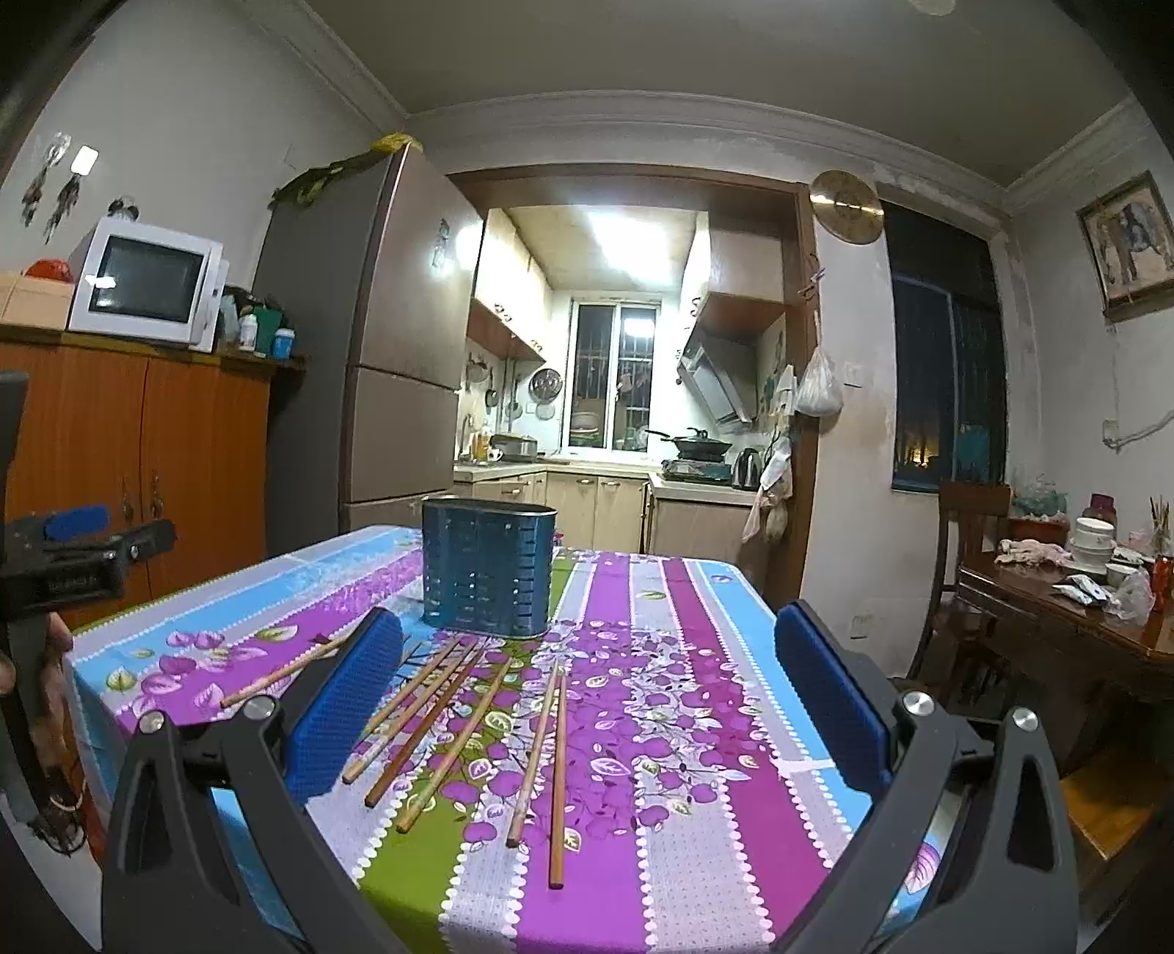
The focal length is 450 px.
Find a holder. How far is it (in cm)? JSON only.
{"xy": [486, 567], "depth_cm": 46.0}
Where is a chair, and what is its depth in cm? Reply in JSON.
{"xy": [969, 529], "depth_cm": 140.6}
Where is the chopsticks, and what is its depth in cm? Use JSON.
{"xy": [464, 736], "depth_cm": 27.9}
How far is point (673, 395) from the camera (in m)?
3.754
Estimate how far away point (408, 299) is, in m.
1.155
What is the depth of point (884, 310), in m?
1.444
